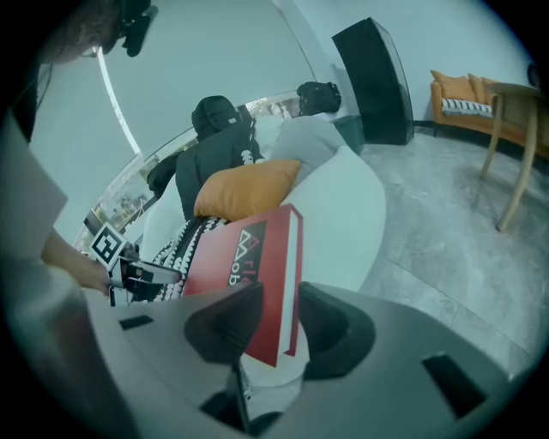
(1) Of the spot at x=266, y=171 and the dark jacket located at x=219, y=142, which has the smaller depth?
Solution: spot at x=266, y=171
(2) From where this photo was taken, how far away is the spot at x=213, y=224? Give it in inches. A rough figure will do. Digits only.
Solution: 16
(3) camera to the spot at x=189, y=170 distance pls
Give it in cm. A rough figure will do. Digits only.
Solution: 49
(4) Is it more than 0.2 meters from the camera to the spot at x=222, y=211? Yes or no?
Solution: Yes
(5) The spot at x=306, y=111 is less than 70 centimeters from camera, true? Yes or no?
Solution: No
